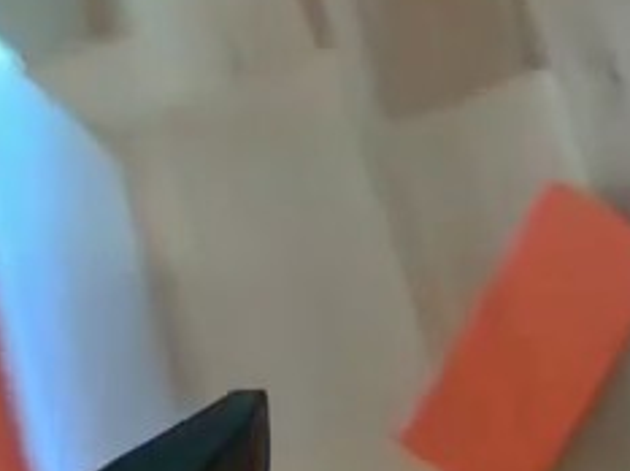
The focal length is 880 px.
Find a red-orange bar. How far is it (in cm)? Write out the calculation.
Pixel: (536, 347)
Edge pixels: (471, 309), (604, 386)
Span in pixels = sqrt((604 - 471)^2 + (386 - 309)^2) = 154 px
Actual span: about 2.9 cm
Depth = focal length * actual span / span in pixels = 880 * 2.9 / 154 = 16.6 cm
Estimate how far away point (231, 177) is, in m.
0.20
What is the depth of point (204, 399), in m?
0.20
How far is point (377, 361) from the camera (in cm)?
18.9
